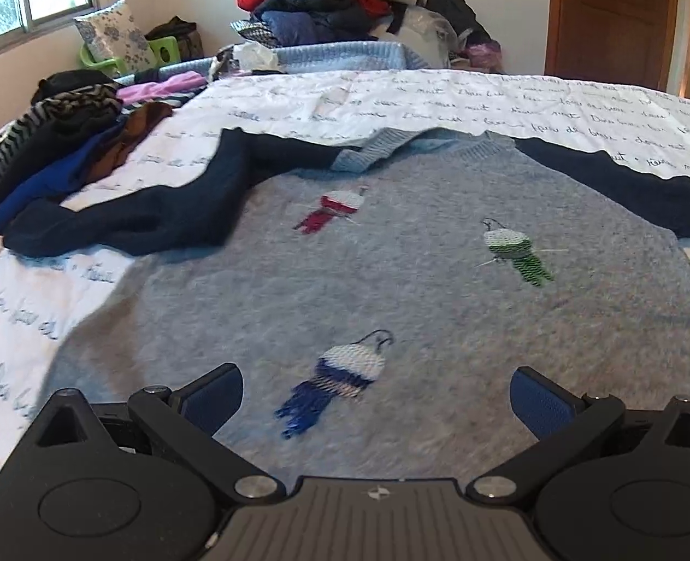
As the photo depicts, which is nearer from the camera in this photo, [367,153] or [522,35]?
[367,153]

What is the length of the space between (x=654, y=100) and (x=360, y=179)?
0.63m

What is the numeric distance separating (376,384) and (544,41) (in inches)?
103.36

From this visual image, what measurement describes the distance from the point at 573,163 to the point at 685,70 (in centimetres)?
146.5

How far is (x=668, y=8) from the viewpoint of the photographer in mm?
1500

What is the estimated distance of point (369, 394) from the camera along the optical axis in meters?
0.20

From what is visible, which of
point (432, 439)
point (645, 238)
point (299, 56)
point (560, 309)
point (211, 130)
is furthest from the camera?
point (299, 56)

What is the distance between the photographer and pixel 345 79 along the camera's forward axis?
0.66 metres

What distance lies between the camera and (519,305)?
23.4 cm

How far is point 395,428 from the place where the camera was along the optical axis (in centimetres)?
18.4

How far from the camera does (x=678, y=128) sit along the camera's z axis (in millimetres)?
448

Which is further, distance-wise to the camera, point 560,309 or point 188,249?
point 188,249

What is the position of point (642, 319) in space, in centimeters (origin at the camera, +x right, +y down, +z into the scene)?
(18.9, 2.6, 20.9)

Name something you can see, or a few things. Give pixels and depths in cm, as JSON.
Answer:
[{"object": "white printed bedsheet", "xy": [491, 103], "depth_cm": 53.0}, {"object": "small grey sweater", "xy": [382, 284], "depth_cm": 26.3}]

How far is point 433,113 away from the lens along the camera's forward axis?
0.50 metres

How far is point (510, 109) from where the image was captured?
1.671 feet

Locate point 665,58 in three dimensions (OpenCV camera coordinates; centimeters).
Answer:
(205.6, -145.1, 172.7)

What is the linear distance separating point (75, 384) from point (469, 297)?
0.815ft
